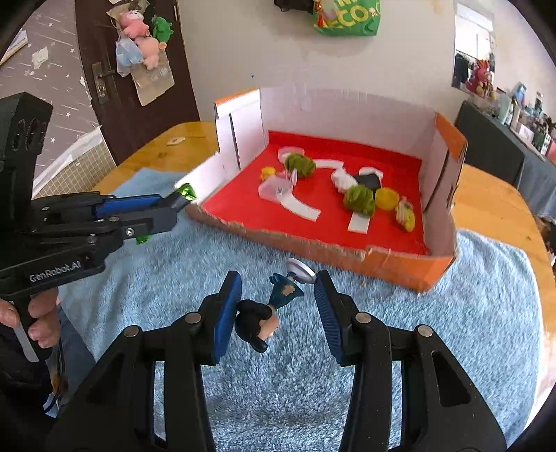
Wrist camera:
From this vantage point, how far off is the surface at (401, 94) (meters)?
Somewhere near 0.892 m.

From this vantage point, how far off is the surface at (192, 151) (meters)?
Somewhere near 0.409 m.

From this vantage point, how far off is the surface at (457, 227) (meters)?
Somewhere near 0.204 m.

